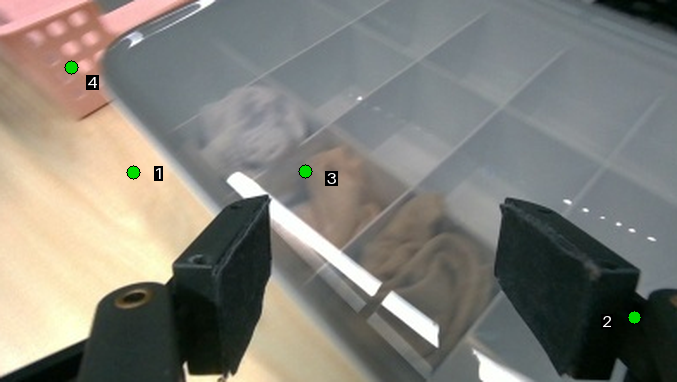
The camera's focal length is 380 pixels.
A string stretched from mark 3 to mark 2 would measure 156 mm.
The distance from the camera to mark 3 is 199 mm.
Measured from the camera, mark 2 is 63 mm away.
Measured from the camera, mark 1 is 272 mm away.
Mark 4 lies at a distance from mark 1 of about 91 mm.
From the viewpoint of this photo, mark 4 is 277 mm away.
